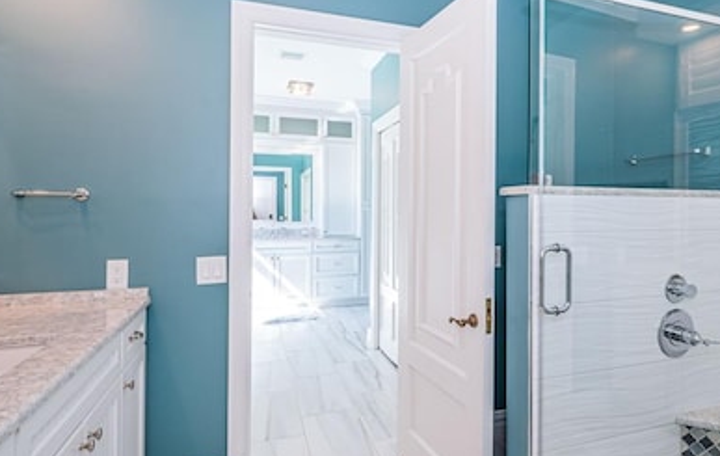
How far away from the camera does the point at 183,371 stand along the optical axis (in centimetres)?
220

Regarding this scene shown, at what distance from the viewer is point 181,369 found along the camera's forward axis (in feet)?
7.21

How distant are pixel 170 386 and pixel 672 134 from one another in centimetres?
265

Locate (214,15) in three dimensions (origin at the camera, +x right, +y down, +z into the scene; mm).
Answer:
(-630, -962, 2164)

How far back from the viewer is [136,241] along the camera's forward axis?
214 cm

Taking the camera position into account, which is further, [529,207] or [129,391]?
[129,391]

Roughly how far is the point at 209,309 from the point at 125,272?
374 mm

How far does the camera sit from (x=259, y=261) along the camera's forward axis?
5976 mm

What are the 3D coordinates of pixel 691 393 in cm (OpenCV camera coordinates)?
(133, 66, 168)

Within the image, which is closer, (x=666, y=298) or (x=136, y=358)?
(x=666, y=298)

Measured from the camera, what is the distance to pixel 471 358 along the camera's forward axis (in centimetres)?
172

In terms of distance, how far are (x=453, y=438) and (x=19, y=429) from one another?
4.70ft

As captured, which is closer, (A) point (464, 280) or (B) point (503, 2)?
(A) point (464, 280)

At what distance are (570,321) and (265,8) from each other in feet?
6.27

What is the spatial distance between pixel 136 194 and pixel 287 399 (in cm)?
186

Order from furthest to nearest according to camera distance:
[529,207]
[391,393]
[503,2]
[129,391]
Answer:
[391,393] > [503,2] > [129,391] > [529,207]

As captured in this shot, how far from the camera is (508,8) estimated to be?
7.85ft

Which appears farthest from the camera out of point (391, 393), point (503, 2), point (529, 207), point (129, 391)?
point (391, 393)

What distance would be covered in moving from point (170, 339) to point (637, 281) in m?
1.98

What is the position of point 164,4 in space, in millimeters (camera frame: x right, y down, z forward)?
(-829, -982, 2129)

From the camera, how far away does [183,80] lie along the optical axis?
2.15m

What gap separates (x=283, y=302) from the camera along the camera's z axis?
5.97 metres

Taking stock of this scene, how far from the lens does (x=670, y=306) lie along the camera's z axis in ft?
5.51
